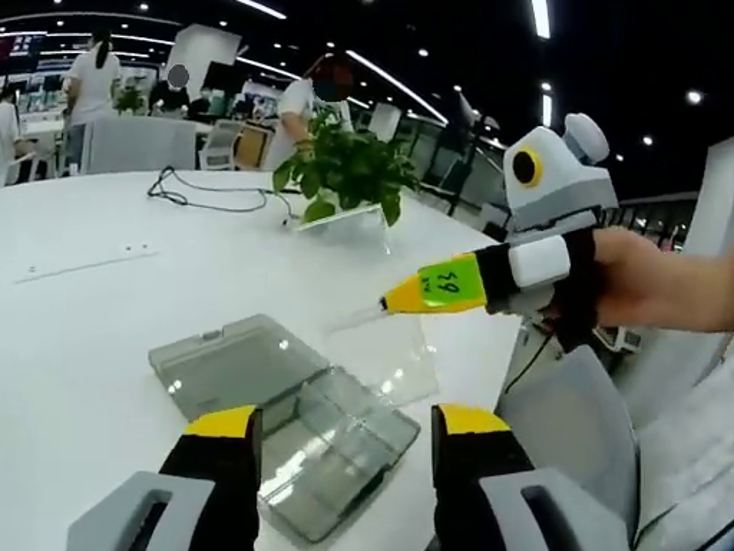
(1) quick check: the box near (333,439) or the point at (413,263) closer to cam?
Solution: box near (333,439)
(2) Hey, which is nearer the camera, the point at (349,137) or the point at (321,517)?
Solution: point at (321,517)
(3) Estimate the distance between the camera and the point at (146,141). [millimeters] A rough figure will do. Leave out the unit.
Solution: 821
